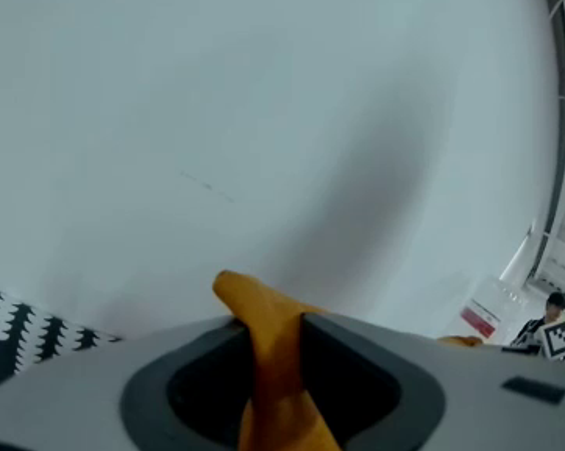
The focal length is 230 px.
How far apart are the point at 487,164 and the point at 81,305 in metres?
1.187

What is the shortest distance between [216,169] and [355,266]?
415mm

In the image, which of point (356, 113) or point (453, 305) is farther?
point (453, 305)

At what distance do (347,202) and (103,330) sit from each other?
1.788ft

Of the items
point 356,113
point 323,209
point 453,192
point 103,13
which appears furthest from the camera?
point 453,192

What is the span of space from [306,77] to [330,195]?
0.213 metres

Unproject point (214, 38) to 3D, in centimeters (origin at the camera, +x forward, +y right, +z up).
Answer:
(23.7, -8.5, 23.6)

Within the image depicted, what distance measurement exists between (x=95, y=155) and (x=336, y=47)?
382 millimetres

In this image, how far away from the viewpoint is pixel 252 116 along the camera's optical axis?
0.308 m

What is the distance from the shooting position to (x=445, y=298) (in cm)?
107.6

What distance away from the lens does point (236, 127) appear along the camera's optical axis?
0.307 metres

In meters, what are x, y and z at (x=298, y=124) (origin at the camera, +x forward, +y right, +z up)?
(0.342, 0.026, 0.157)

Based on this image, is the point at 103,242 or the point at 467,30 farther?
the point at 467,30

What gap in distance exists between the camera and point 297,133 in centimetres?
34.9

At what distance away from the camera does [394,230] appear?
1.887 ft

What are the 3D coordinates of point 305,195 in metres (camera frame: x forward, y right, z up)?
(0.411, 0.040, 0.052)

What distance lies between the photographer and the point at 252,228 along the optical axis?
400 mm

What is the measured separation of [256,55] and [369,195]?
345 millimetres

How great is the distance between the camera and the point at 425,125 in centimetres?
45.4

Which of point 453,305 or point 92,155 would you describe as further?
point 453,305

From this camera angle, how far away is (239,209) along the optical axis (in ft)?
1.224

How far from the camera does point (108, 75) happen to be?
0.683 feet

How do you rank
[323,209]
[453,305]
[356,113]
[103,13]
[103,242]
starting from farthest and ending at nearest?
[453,305] > [323,209] > [356,113] > [103,242] > [103,13]
